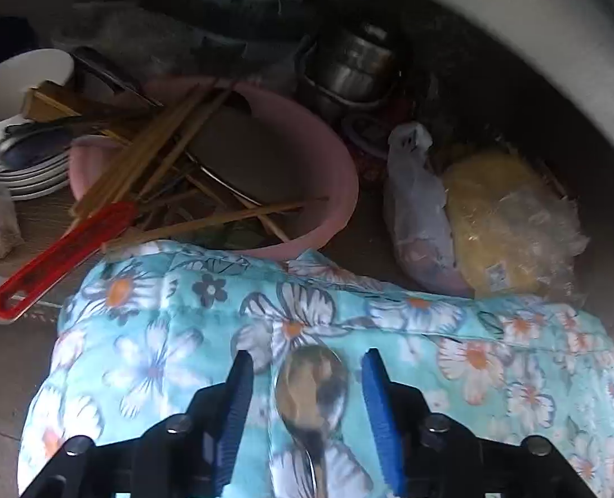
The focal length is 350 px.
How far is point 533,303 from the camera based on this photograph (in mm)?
293

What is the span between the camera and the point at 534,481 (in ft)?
0.158

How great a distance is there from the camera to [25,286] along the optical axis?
150mm

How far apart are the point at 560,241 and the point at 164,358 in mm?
435

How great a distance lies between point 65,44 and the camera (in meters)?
0.310

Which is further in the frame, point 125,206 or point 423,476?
point 125,206

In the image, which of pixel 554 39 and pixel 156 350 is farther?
pixel 156 350

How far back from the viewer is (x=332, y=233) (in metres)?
0.291

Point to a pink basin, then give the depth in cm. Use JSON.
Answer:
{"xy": [336, 173], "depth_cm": 35.7}

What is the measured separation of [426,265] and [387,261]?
0.156ft

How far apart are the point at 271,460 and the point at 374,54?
0.497m

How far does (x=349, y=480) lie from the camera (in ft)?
0.441

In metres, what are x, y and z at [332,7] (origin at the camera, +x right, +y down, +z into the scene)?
(0.035, -0.346, 0.405)

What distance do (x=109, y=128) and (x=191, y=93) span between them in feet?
0.368

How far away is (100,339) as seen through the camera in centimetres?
13.7

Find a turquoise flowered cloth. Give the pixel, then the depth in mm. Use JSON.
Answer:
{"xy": [172, 345], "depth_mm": 143}

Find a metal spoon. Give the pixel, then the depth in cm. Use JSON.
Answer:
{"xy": [315, 424], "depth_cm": 14.5}

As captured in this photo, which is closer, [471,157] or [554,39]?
[554,39]

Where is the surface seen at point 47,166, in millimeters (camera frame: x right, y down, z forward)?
(-247, -84, 256)

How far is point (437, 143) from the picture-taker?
42.5cm
